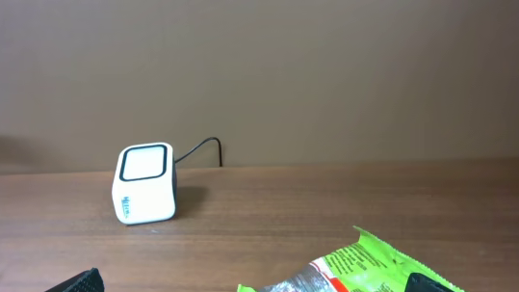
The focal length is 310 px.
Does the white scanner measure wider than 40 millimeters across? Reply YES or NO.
YES
